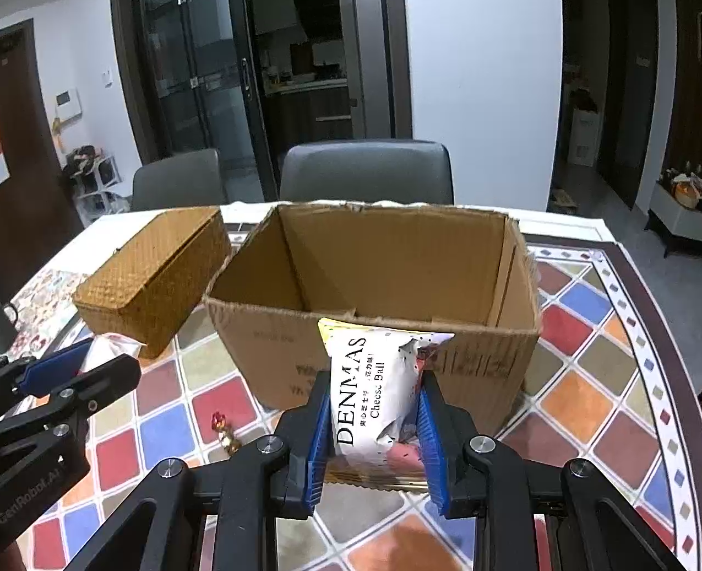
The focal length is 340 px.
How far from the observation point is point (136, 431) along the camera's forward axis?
0.305 metres

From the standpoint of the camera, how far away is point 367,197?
2.243 feet

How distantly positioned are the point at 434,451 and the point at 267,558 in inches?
1.87

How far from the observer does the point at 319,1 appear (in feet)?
8.191

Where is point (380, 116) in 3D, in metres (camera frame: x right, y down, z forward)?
(0.121, -0.743, 1.362)

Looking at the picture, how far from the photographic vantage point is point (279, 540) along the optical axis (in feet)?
0.708

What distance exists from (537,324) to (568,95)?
3.609 metres

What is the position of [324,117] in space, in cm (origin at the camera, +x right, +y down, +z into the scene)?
(-28.6, -168.0, 311.7)

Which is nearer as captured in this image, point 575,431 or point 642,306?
point 575,431

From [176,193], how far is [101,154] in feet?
4.795

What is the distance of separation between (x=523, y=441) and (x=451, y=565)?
13.0 cm

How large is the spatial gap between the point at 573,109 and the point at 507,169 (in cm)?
223.7

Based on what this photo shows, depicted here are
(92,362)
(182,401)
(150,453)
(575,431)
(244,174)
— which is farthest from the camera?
(244,174)

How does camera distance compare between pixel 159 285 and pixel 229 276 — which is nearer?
pixel 229 276

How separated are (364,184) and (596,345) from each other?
0.525 m

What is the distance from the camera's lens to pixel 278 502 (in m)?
0.061

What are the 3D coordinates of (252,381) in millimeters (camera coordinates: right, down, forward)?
(-88, 84, 285)

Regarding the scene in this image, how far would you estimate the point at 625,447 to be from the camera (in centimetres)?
21.8

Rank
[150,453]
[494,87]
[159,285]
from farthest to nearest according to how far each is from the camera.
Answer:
[494,87], [159,285], [150,453]

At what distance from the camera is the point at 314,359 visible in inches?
9.20

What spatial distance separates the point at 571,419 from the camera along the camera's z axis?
10.20 inches

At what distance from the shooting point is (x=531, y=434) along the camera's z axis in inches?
10.19

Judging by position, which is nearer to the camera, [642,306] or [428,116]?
[642,306]
